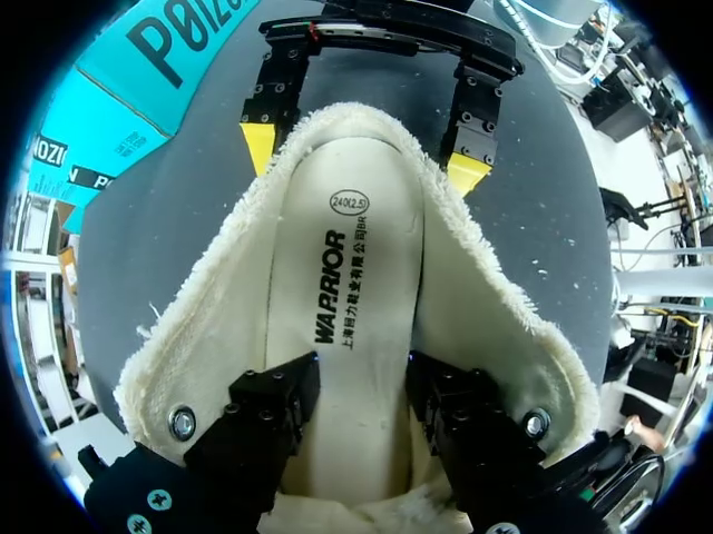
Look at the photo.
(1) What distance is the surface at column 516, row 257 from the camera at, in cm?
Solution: It's roughly 12.3 cm from the lens.
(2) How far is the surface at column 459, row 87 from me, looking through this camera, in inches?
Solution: The surface at column 459, row 87 sits about 3.1 in away.
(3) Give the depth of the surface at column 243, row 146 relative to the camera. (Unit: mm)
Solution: I'd say 128 mm.
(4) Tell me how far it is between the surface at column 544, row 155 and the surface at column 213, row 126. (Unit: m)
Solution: About 0.260 m.
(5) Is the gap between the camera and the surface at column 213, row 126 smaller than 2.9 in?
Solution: No.
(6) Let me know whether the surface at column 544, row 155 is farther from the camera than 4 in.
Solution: Yes.
